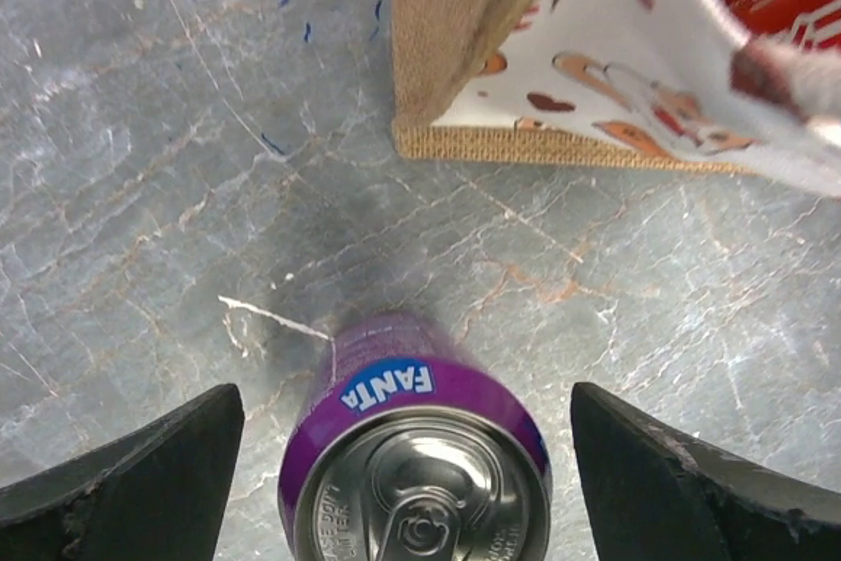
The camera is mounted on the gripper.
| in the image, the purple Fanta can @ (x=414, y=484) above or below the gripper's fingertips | below |
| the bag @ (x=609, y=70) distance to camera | 0.131m |
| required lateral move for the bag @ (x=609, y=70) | right |
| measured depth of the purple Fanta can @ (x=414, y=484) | 0.116m |
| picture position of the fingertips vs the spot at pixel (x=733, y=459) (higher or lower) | higher |
